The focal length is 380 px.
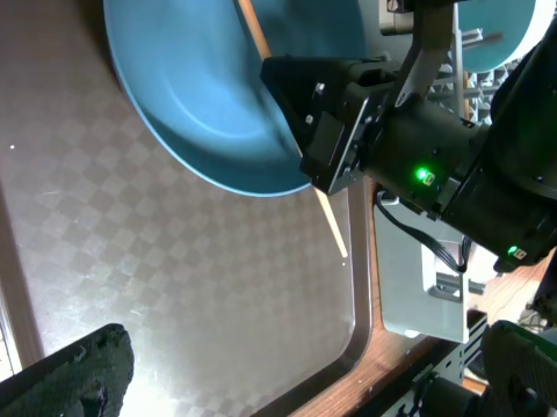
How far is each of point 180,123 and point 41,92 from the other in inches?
3.18

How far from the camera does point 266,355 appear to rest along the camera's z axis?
0.34 meters

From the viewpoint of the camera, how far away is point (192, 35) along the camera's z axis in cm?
26.5

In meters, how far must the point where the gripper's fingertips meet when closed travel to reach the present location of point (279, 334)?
0.26

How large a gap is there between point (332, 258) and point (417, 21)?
0.24m

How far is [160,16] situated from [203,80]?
0.05 metres

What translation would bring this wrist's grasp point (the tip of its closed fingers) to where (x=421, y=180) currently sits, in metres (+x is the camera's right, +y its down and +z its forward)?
(0.071, -0.049, 0.102)

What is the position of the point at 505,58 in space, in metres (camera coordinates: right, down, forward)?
(0.231, -0.153, 0.366)

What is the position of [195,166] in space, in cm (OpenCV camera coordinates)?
(-5.0, -2.6, 23.6)

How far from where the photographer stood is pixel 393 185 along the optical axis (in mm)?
213

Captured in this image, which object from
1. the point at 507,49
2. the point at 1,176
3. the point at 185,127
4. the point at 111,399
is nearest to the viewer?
the point at 111,399

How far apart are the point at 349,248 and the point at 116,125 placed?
24.8 centimetres

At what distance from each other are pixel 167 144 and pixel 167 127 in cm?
4.3

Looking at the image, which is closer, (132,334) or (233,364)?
(132,334)

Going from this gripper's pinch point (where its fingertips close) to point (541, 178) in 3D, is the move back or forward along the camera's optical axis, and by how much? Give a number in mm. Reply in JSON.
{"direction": "forward", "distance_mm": 52}

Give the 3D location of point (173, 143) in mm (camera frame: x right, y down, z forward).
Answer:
(-67, -42, 246)

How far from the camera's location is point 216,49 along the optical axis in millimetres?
277

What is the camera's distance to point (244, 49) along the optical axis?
0.29 m

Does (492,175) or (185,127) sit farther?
(185,127)

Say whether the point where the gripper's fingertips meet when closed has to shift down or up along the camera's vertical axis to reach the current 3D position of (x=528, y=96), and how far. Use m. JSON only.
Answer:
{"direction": "up", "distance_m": 0.076}

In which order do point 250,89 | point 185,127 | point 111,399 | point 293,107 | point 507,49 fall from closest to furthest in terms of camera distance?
point 111,399, point 293,107, point 185,127, point 250,89, point 507,49

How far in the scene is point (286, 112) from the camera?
0.25 meters

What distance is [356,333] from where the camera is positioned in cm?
40.6

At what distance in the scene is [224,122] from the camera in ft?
0.94

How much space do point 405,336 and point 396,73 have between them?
0.38 metres

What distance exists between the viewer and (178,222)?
0.27 metres

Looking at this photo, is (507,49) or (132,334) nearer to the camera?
(132,334)
